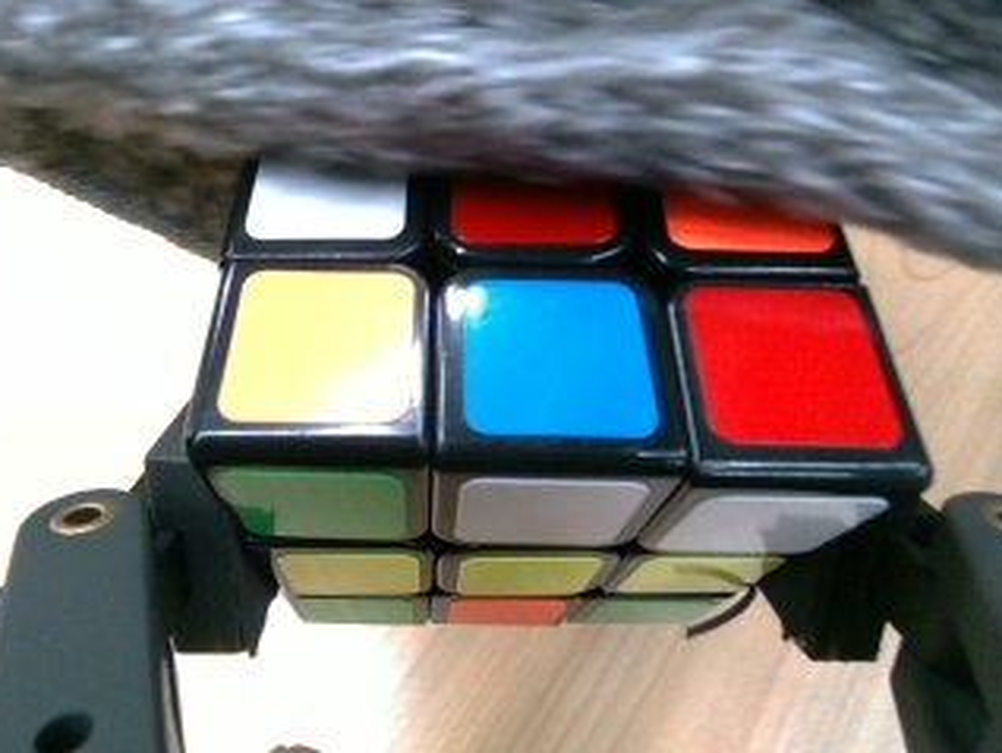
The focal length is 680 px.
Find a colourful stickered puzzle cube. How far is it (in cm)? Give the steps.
Pixel: (552, 411)
Opposite edges: (199, 384), (916, 434)
Span in pixels = √((916 - 199)² + (434 - 384)²) = 719 px
Physical span ≈ 6.7 cm
Distance from the camera = focal length · physical span / span in pixels = 680 · 6.7 / 719 = 6.3 cm
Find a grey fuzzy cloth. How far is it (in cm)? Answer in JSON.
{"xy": [593, 83], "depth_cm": 7.5}
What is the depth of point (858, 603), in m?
0.077
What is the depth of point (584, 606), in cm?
9.7
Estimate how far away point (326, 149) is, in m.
0.073
